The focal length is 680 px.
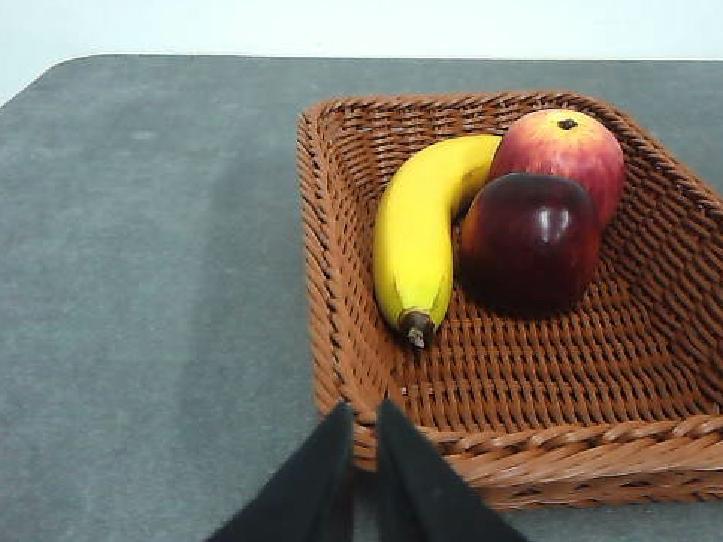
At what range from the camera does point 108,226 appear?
41.2 cm

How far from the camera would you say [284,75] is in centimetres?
65.8

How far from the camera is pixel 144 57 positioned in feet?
2.295

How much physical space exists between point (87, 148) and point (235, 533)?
1.585ft

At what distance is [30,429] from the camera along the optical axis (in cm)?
27.7

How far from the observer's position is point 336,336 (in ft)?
0.757

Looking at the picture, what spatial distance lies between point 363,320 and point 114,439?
0.110m

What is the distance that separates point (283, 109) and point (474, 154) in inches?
9.82

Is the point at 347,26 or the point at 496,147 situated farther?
the point at 347,26

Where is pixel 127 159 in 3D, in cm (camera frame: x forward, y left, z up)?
(49.4, 17.0, 8.2)

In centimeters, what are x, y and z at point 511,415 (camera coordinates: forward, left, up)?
(27.1, -6.0, -5.8)

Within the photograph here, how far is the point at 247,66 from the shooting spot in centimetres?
67.9

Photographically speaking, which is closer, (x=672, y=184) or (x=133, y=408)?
(x=133, y=408)

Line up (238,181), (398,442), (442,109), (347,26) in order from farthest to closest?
(347,26) → (238,181) → (442,109) → (398,442)

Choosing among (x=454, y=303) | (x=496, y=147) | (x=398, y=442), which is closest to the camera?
(x=398, y=442)

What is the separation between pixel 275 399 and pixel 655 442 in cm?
15.4

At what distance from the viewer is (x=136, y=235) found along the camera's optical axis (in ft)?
1.325

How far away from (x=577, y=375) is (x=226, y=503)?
0.153 meters

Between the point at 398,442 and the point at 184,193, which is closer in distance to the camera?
the point at 398,442

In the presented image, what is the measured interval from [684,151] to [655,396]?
0.299 meters

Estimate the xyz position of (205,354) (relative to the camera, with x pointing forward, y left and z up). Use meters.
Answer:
(0.315, 0.072, -0.039)

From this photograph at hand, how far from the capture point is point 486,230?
30.8 centimetres

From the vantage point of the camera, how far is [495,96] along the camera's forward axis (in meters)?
0.427
